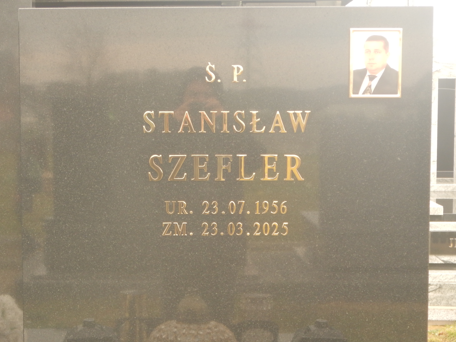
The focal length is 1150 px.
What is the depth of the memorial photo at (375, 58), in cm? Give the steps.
Opposite edges: (375, 27), (375, 97)
Real size ≈ 16.0 cm
Apparent size = 97 - 27 = 70 px
Distance = focal length * real size / apparent size = 1150 * 16.0 / 70 = 262.9 cm
